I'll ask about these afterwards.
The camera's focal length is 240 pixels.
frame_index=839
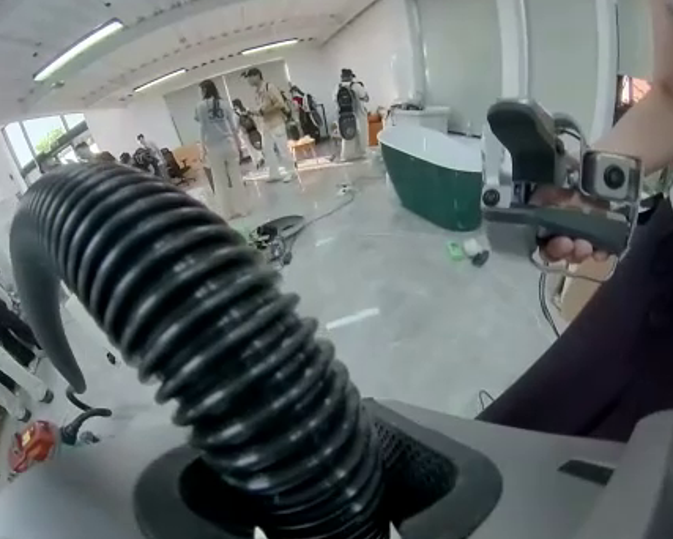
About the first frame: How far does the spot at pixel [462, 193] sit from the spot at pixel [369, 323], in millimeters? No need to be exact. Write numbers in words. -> Nine hundred eighty-five millimetres
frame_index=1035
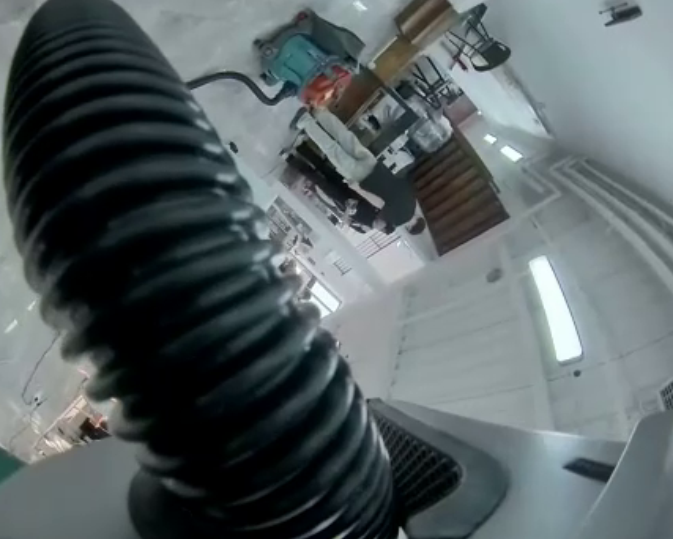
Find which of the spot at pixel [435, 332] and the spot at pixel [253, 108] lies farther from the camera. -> The spot at pixel [435, 332]
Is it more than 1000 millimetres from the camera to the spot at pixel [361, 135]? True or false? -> True
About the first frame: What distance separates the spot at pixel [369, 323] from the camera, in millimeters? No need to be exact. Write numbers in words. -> One thousand sixty-two millimetres
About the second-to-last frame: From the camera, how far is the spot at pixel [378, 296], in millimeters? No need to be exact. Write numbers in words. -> One thousand one hundred eighty-two millimetres
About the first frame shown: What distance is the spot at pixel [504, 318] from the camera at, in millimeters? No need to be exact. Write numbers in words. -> Nine hundred sixty-two millimetres
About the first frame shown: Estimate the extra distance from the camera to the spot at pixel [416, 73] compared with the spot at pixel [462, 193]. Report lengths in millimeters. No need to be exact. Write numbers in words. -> Nine hundred seventy-six millimetres
